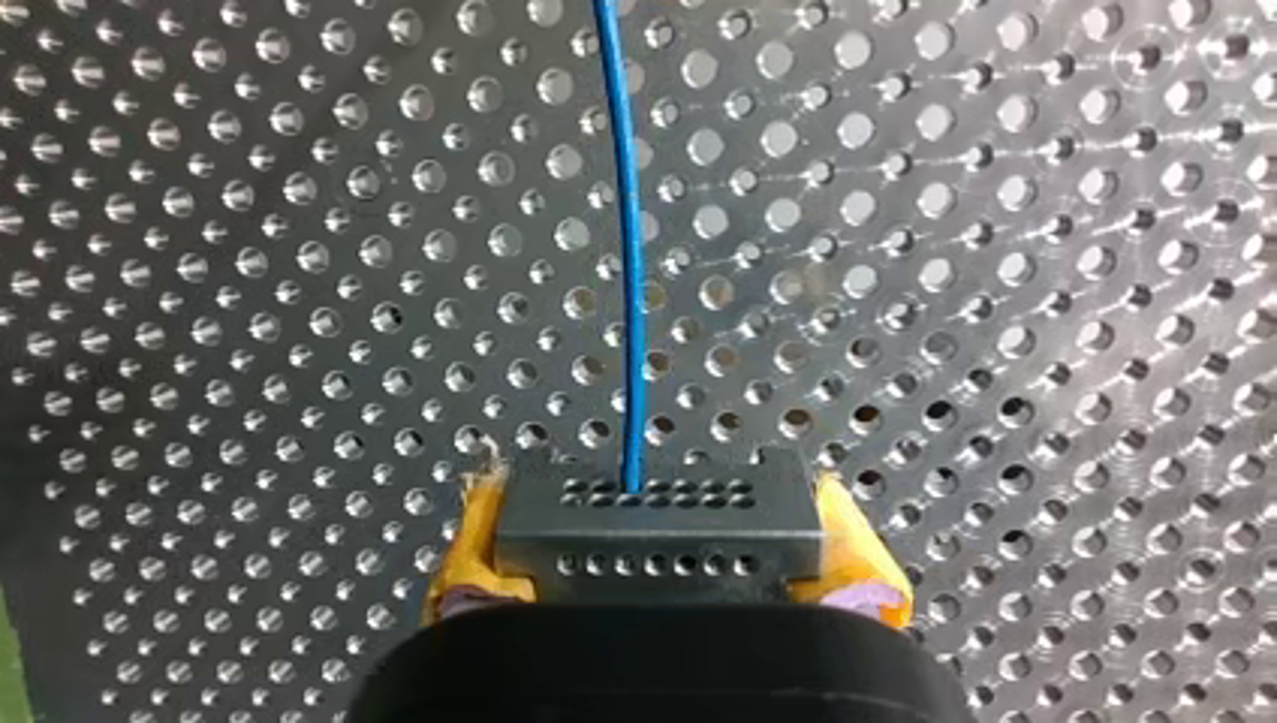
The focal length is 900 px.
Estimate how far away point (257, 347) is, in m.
0.28
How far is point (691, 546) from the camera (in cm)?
11.0
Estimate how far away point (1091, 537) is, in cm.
26.4
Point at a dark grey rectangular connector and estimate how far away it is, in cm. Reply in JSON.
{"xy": [703, 540], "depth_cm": 11.0}
